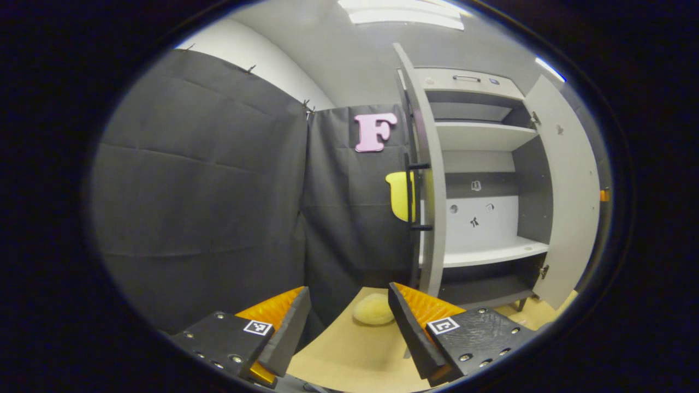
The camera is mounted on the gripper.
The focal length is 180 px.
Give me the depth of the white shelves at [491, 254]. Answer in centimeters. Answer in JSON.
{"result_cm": 38.6}
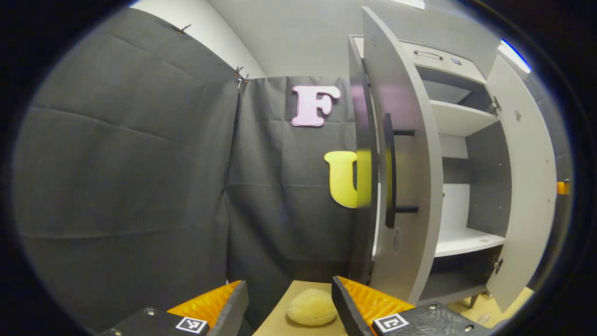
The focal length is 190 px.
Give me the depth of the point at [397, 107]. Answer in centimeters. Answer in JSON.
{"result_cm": 25.6}
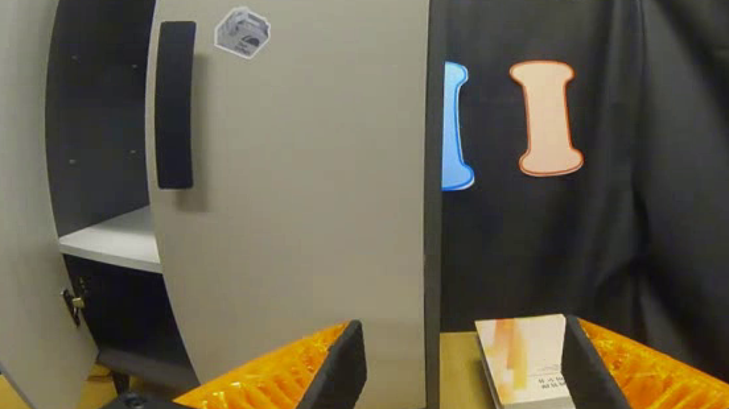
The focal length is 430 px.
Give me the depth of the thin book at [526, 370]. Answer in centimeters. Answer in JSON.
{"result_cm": 55.4}
